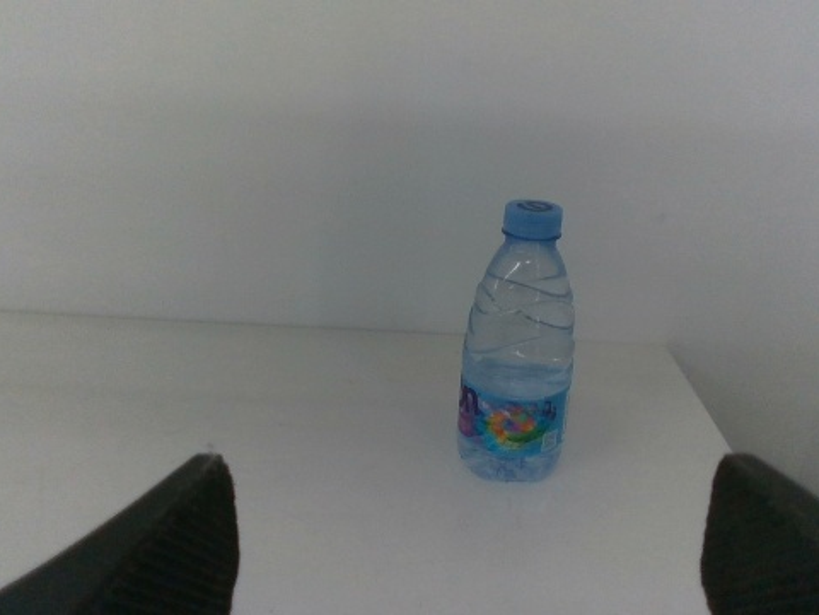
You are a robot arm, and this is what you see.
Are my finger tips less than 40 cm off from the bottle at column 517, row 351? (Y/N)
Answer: Y
